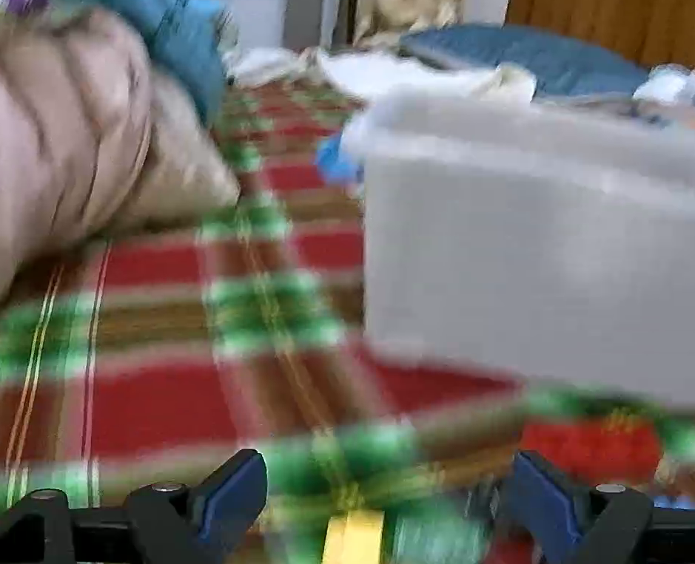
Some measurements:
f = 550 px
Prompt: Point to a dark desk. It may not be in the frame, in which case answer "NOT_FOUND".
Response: NOT_FOUND

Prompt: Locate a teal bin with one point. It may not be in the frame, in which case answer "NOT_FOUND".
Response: NOT_FOUND

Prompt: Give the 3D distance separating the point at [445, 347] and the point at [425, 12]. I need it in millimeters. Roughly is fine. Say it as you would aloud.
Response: One thousand six hundred sixty-four millimetres.

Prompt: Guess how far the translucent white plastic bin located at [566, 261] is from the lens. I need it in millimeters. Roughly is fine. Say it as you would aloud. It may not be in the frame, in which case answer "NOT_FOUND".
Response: Two hundred seventy-four millimetres.

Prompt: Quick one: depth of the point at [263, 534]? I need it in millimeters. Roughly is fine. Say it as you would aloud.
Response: Two hundred twenty-three millimetres.

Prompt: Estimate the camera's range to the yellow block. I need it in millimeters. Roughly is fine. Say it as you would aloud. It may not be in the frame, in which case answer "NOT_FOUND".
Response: One hundred ninety-five millimetres.

